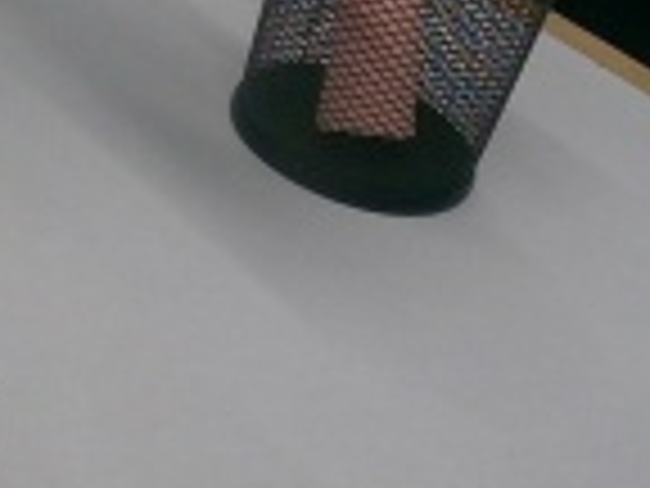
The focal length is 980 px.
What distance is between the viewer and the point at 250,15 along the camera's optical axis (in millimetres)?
382

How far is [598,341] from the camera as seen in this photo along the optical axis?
27.6cm

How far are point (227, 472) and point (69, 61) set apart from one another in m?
0.167

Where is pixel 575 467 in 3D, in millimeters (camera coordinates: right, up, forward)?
(59, -53, 229)

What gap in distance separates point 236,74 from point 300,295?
116mm

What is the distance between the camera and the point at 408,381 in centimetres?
23.4

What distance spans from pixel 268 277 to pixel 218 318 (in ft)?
0.080

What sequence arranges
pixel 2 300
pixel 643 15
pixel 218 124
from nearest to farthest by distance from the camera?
pixel 2 300
pixel 218 124
pixel 643 15

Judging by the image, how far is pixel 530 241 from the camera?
311mm

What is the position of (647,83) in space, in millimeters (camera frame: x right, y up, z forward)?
(162, 79, 511)

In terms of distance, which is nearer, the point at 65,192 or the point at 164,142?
the point at 65,192

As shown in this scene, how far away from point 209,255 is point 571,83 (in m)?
0.240

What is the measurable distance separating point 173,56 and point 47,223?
112mm

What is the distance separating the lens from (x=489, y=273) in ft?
0.939

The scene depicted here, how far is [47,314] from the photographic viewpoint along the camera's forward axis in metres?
0.213

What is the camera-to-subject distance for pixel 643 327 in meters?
0.290

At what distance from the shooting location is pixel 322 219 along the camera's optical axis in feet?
0.923

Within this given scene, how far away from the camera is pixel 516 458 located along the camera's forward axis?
0.737ft

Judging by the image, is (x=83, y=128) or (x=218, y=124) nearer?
(x=83, y=128)

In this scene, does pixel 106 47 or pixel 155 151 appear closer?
pixel 155 151

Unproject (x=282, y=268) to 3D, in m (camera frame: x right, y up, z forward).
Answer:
(-0.011, -0.007, 0.256)

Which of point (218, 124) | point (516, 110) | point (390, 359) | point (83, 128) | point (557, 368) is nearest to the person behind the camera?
point (390, 359)

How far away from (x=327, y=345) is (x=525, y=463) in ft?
0.176
